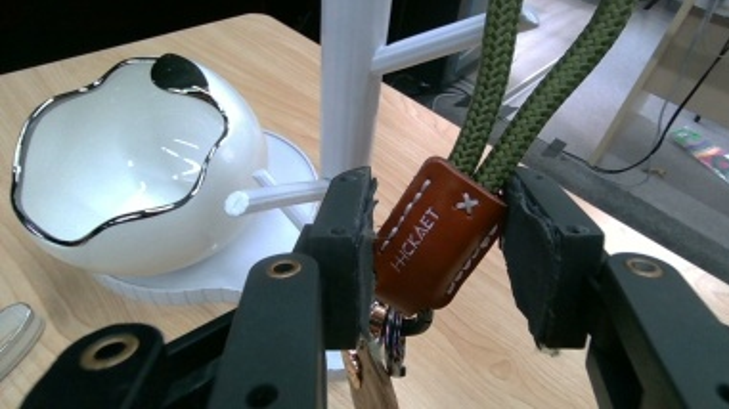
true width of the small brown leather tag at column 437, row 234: 22 mm
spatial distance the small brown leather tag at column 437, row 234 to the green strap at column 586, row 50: 48 mm
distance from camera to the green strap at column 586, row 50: 82 mm
